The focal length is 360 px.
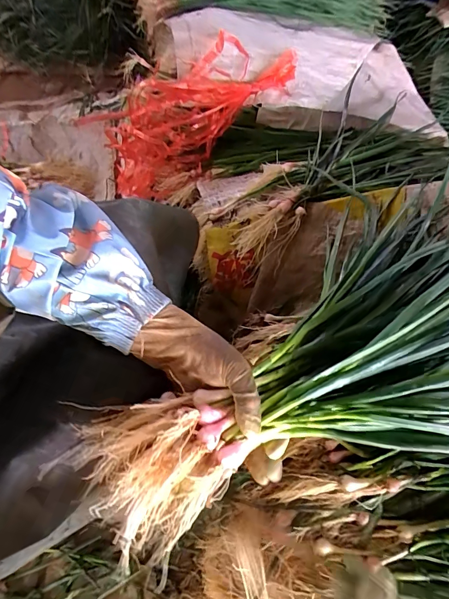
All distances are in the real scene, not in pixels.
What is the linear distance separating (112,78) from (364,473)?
1166 millimetres

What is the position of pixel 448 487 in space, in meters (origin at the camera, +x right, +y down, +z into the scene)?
(0.232, 0.195, 0.374)

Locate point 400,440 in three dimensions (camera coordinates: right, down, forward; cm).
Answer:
(15.8, 12.6, 32.2)

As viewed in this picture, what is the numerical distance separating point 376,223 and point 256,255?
18.8 cm

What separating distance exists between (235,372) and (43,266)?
182 millimetres

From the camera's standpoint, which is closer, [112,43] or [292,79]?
[292,79]

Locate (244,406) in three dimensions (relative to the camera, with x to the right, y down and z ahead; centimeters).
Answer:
(1.6, 8.5, 28.6)

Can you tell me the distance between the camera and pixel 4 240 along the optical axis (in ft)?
0.98

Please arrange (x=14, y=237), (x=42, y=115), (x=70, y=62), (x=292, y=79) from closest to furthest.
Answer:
(x=14, y=237) → (x=292, y=79) → (x=42, y=115) → (x=70, y=62)

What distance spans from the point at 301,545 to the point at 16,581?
0.49m

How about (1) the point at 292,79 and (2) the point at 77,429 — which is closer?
(2) the point at 77,429

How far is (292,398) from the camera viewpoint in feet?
1.00

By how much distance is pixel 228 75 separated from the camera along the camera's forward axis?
0.68 m

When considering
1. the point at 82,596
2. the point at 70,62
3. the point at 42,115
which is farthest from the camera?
the point at 70,62

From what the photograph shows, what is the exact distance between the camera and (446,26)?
1.11 meters

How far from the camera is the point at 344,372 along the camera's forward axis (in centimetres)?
30.5

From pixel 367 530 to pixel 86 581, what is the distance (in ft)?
1.55

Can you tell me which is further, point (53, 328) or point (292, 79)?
point (292, 79)

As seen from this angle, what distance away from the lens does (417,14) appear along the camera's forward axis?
3.644 feet

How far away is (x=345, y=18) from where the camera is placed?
878mm

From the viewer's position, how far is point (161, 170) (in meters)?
0.76

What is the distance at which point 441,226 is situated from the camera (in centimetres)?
51.7

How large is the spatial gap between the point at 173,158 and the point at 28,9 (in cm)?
63.8
